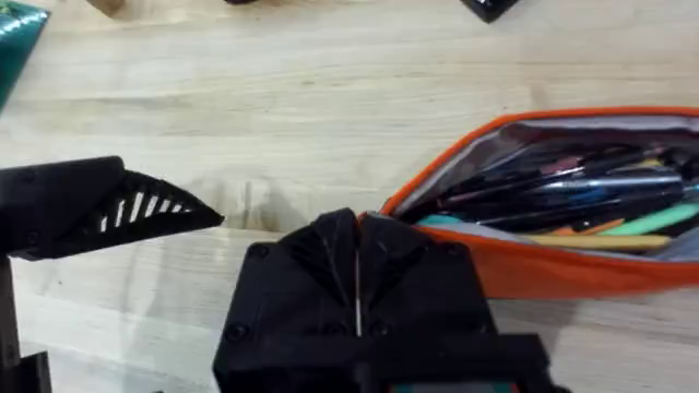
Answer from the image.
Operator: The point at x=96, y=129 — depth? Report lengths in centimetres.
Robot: 46.3
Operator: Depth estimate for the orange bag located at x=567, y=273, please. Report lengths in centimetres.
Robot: 21.0
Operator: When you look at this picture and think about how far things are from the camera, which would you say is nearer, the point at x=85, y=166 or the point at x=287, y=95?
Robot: point at x=85, y=166
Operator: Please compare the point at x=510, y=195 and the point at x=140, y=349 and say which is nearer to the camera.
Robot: point at x=510, y=195
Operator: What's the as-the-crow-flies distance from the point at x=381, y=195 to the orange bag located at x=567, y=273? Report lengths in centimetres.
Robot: 16.1
